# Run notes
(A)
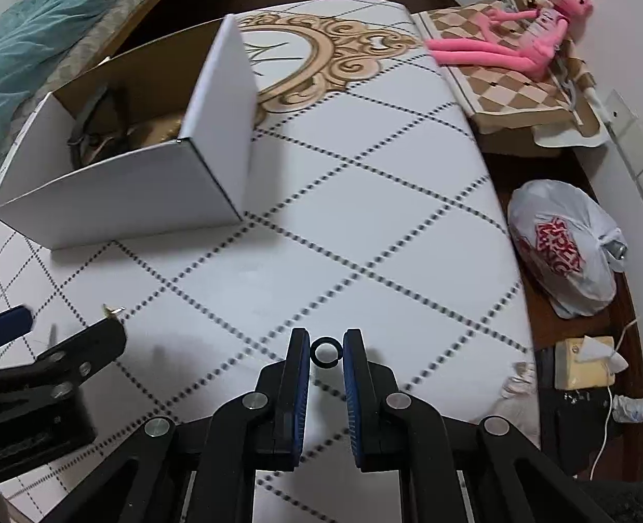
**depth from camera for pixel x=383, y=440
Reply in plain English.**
The z-distance from the camera to pixel x=383, y=440 is 6.6 centimetres.

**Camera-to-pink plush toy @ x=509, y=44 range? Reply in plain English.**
The range from the camera to the pink plush toy @ x=509, y=44 is 53.9 centimetres.

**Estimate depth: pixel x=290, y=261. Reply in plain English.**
In camera coordinates, pixel x=290, y=261 has a depth of 16.1 centimetres.

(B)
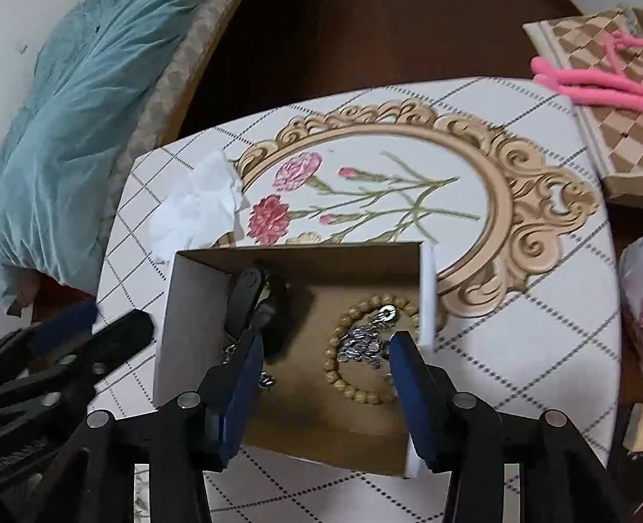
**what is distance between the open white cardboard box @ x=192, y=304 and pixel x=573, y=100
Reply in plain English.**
The distance separating the open white cardboard box @ x=192, y=304 and pixel x=573, y=100 is roughly 66.5 centimetres.

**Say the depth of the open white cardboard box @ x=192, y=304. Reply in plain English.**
From where the picture was taken, the open white cardboard box @ x=192, y=304 is about 23.0 centimetres away.

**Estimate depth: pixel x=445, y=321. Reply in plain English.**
Pixel x=445, y=321 sits 20.2 centimetres from the camera.

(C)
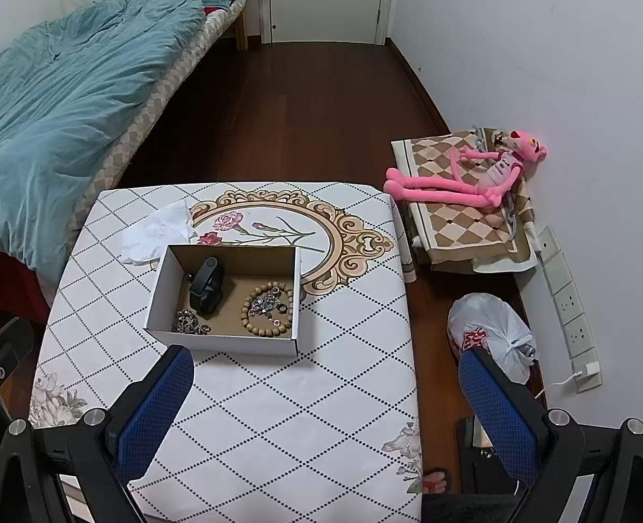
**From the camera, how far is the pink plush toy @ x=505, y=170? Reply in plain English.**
The camera is separated from the pink plush toy @ x=505, y=170 by 73.9 centimetres.

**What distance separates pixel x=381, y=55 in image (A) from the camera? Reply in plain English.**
As far as I can tell, pixel x=381, y=55 in image (A) is 21.9 centimetres from the camera.

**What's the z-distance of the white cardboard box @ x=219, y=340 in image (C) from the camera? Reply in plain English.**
The white cardboard box @ x=219, y=340 in image (C) lies at roughly 33.7 centimetres from the camera.

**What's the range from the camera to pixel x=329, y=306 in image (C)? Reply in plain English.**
From the lens, pixel x=329, y=306 in image (C) is about 42.3 centimetres away.

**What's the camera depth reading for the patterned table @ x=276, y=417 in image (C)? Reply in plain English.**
The patterned table @ x=276, y=417 in image (C) sits 34.3 centimetres from the camera.

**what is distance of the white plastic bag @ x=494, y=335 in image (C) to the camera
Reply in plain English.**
The white plastic bag @ x=494, y=335 in image (C) is at a depth of 67.5 centimetres.

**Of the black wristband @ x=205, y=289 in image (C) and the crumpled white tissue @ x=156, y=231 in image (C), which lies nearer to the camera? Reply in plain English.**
Out of the black wristband @ x=205, y=289 in image (C) and the crumpled white tissue @ x=156, y=231 in image (C), closest to the camera is the black wristband.

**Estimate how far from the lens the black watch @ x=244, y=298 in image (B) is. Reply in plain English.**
The distance between the lens and the black watch @ x=244, y=298 in image (B) is 20.3 centimetres.

